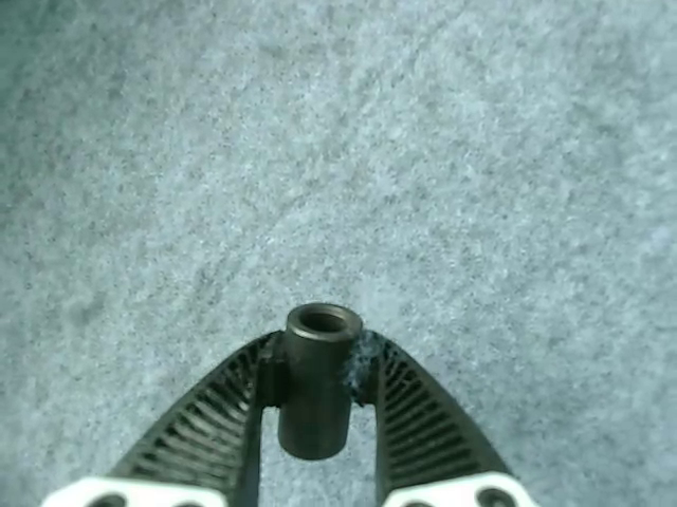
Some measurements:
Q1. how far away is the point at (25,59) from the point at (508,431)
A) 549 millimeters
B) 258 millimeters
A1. B

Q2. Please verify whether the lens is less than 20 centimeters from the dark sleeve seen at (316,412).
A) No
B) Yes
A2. B

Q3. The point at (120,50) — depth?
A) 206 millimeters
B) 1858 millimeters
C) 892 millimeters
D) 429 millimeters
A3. A

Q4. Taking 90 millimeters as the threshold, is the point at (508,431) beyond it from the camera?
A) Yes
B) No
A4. A

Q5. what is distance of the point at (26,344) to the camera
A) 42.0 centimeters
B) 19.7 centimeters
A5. B

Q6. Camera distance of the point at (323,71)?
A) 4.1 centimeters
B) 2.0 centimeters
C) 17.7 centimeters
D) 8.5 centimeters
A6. C

